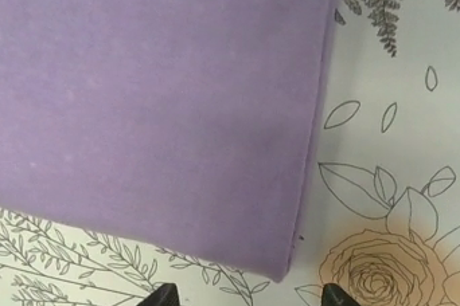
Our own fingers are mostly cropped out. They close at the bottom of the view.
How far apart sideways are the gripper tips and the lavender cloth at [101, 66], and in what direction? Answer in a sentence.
Seen from the wrist camera, the lavender cloth at [101, 66] is offset from the fingertips by 4.8 cm left.
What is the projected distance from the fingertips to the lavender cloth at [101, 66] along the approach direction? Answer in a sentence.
The remaining forward travel before the fingers are even with the lavender cloth at [101, 66] is 6.7 cm.
